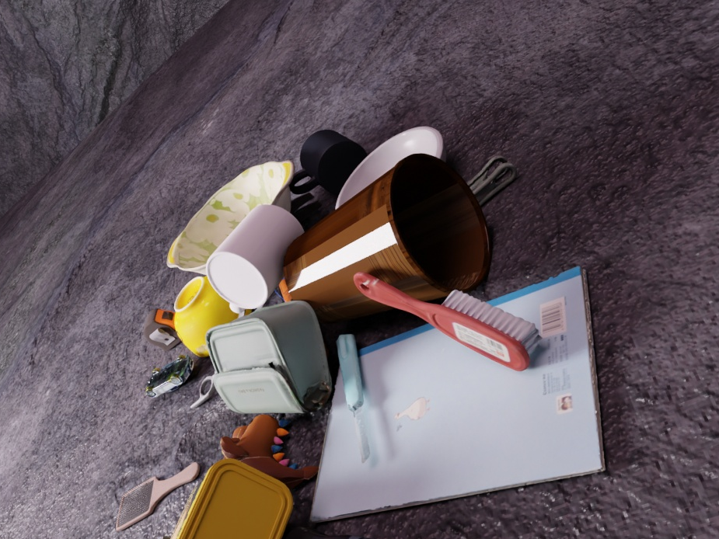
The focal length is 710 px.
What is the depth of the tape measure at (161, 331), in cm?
102.0
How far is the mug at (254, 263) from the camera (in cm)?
77.4
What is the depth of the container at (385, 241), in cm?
69.2
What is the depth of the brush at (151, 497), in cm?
81.2
